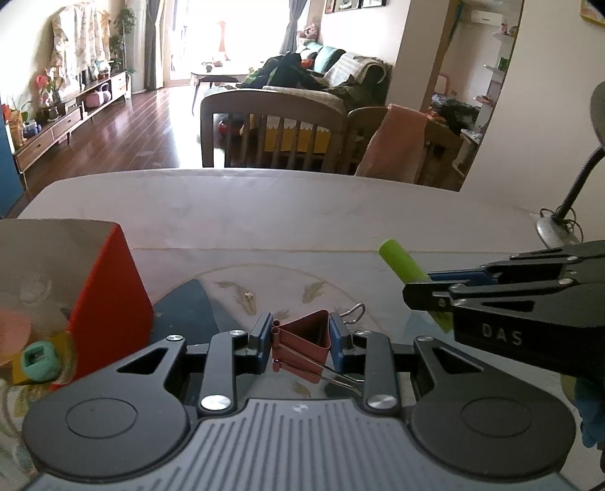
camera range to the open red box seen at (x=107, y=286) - 149 millimeters.
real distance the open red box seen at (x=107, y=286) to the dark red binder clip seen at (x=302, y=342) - 126 millimeters.
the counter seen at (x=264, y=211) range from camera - 377 millimeters.
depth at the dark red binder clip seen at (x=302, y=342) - 149 millimeters.
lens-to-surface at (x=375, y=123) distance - 855 millimeters.
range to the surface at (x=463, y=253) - 379 millimeters.
